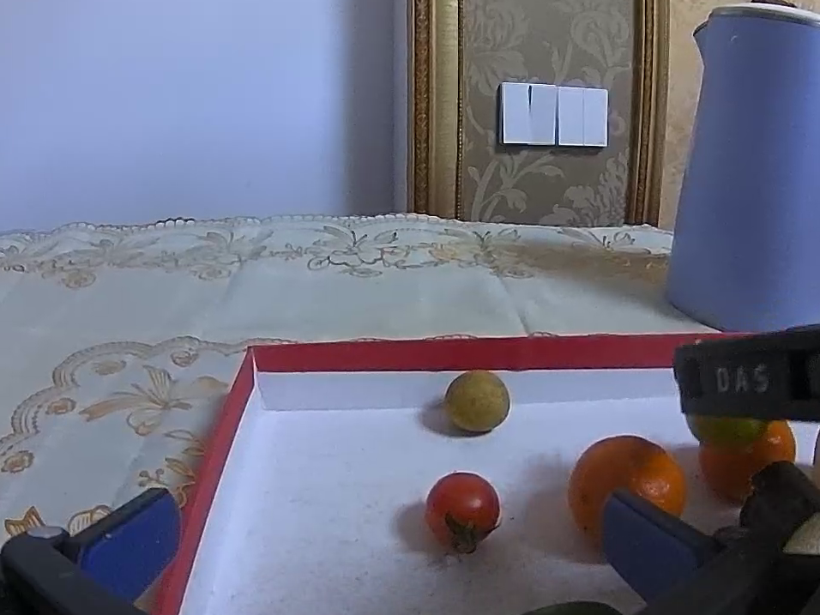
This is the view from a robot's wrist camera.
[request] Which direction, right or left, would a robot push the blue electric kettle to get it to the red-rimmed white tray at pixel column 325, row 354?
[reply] left
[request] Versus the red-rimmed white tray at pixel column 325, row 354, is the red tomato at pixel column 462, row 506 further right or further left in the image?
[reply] right
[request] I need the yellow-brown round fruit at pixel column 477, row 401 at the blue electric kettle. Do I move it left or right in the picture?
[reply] right
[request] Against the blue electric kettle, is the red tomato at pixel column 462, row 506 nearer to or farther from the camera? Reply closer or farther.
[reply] closer
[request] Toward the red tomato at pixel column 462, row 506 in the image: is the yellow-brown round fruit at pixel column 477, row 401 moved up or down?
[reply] down
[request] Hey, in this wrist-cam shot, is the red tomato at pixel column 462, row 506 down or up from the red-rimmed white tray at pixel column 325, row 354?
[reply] down
